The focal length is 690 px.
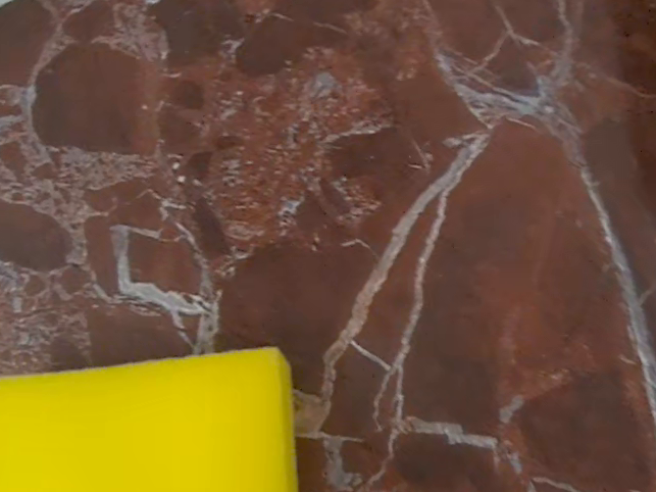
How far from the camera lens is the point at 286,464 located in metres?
0.156

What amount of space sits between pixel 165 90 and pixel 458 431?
125 mm

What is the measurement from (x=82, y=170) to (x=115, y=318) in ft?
0.136

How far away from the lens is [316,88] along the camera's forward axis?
212 millimetres

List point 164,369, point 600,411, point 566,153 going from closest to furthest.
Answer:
point 164,369
point 600,411
point 566,153

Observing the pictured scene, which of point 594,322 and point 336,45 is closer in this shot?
point 594,322

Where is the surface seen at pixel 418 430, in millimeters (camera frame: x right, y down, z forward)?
(26, 47, 184)

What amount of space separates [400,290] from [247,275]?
4.3cm

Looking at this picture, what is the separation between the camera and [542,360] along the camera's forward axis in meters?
0.187

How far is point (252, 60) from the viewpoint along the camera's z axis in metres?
0.215

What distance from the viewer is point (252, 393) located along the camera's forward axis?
159 millimetres

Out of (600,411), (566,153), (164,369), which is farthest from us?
(566,153)

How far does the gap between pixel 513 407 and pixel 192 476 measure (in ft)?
0.282

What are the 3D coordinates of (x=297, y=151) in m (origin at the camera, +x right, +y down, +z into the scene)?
(-0.007, -0.025, 0.207)

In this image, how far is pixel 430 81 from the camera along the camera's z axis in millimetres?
211

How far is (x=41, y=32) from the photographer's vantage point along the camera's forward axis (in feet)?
0.723

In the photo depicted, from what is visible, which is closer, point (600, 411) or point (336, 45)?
point (600, 411)

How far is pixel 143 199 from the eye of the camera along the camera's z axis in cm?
20.4

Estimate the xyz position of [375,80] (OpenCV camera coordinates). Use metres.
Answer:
(0.016, -0.047, 0.212)

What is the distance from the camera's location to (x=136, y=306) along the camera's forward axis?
0.643ft

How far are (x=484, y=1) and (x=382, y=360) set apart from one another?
112 millimetres

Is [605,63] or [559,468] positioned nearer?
[559,468]

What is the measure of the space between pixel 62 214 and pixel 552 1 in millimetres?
159
